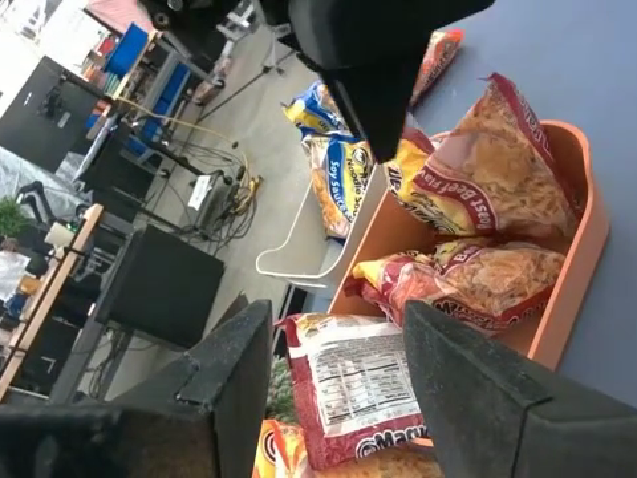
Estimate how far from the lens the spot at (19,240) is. 2.57 metres.
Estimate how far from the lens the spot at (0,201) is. 2.30 metres.
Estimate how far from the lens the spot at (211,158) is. 3.80 metres.
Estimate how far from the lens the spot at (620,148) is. 0.31 metres.
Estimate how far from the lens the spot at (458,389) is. 0.08 metres.
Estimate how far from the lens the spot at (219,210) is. 3.25 metres.
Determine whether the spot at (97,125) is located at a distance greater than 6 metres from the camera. No.
